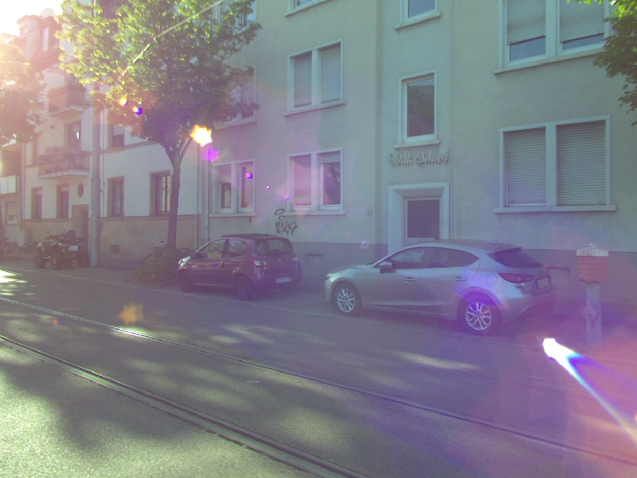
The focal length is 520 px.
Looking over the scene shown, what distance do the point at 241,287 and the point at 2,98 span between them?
19745 millimetres

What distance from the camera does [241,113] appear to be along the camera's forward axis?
51.8 ft

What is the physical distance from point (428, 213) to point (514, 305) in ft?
19.3

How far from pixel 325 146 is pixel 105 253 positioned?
547 inches

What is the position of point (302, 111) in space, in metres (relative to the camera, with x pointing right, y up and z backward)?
(-0.47, 3.75, -15.70)

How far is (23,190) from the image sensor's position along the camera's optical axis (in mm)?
30990

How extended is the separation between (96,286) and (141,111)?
508cm

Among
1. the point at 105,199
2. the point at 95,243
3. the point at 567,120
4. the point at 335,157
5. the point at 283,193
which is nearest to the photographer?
the point at 567,120

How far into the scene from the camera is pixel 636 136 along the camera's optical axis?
9905 mm

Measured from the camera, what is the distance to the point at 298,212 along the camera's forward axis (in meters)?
16.3

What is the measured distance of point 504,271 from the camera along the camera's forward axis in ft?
26.5

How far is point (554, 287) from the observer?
8.59 meters

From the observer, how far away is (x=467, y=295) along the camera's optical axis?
8.43 meters

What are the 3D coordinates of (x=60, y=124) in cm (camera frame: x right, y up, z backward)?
(-1373, 592, -2771)

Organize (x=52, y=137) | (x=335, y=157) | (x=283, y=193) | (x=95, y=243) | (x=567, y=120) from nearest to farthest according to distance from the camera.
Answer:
(x=567, y=120) → (x=335, y=157) → (x=283, y=193) → (x=95, y=243) → (x=52, y=137)

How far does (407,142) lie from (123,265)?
14.0 meters

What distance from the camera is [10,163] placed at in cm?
3418

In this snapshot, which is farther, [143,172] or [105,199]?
[105,199]

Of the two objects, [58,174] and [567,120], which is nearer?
[567,120]

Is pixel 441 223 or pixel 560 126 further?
pixel 441 223

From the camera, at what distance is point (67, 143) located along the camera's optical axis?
90.1ft

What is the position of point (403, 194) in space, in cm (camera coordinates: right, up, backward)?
(226, 114, -1385)

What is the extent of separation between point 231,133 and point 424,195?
7.76 m
